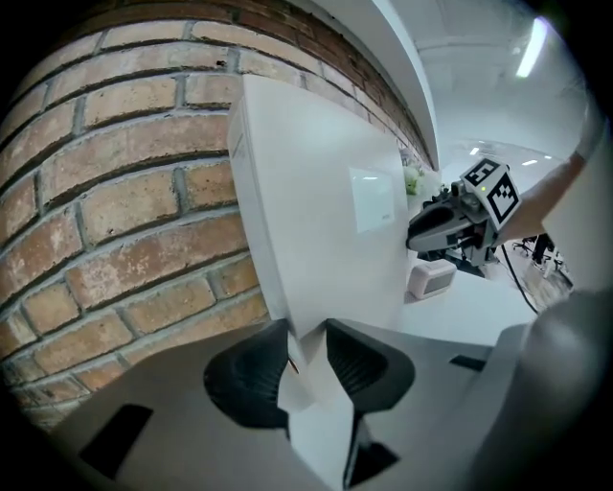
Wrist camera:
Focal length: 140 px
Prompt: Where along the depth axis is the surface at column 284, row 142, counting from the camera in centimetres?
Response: approximately 8.2 centimeters

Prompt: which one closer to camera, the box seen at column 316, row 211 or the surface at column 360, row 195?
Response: the box seen at column 316, row 211

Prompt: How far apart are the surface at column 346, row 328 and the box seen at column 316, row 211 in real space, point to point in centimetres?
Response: approximately 8.0 centimeters

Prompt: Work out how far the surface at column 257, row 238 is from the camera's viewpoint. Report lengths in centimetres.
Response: approximately 10.1 centimeters

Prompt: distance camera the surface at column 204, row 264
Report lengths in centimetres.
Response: approximately 15.0 centimeters

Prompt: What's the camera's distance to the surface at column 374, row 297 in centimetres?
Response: approximately 14.2 centimeters

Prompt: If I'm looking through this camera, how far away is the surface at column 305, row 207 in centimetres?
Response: approximately 9.5 centimeters

